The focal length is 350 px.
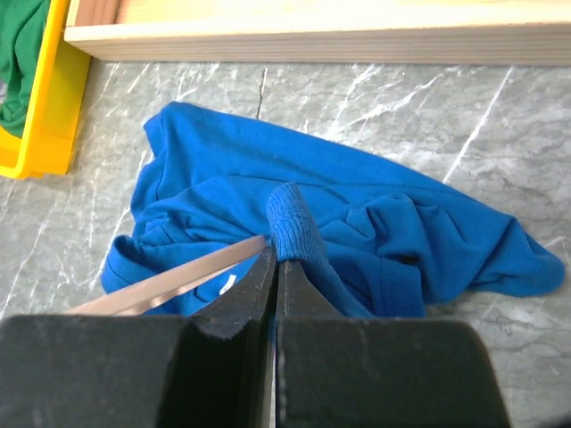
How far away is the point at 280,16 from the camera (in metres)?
0.279

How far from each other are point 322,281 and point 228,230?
0.625 ft

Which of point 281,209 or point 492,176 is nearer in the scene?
point 281,209

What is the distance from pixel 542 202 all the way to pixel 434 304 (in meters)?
0.103

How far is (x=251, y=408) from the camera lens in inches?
2.71

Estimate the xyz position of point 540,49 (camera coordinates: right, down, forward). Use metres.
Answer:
(0.162, -0.107, 0.227)

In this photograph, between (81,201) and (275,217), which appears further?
(81,201)

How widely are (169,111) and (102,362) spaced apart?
369mm

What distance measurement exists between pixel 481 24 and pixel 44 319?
265 millimetres

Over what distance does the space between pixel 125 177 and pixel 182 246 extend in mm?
156

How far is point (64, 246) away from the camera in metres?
0.453

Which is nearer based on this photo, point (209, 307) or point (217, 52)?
point (209, 307)

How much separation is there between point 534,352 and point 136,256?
0.323 m

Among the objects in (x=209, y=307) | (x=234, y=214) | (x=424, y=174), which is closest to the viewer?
(x=209, y=307)

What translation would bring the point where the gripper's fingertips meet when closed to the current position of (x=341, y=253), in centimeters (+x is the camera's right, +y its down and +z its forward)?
(3.9, 1.0, 9.0)

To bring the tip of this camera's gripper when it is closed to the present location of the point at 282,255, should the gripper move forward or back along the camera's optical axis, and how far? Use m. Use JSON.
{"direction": "back", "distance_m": 0.021}

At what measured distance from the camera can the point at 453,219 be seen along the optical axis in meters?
0.245

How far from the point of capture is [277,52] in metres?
0.316

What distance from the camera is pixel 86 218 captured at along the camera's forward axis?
44.0 centimetres

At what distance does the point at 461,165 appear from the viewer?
10.29 inches

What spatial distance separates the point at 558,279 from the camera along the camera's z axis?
0.713 feet

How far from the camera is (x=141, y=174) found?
369mm

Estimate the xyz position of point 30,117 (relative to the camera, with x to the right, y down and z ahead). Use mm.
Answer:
(-303, -110, 402)

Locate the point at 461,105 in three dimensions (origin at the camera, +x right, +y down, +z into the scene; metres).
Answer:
(0.129, -0.081, 0.265)

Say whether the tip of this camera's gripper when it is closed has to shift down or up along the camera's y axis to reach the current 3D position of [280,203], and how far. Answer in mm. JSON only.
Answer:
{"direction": "up", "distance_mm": 22}

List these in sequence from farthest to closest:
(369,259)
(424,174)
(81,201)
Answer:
1. (81,201)
2. (424,174)
3. (369,259)

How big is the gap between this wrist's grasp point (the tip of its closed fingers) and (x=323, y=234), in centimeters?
12.1
